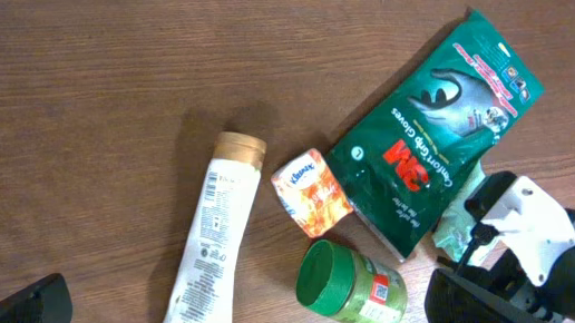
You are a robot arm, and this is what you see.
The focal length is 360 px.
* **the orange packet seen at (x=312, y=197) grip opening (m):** 0.057
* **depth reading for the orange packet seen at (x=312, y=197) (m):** 0.352
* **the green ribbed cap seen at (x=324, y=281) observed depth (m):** 0.316
